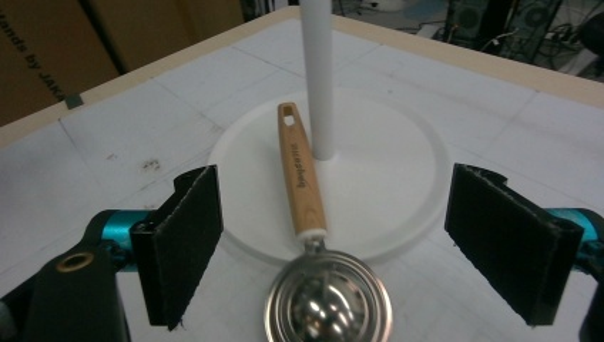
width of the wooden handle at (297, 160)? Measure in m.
0.022 m.
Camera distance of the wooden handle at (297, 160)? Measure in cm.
22.9 cm.
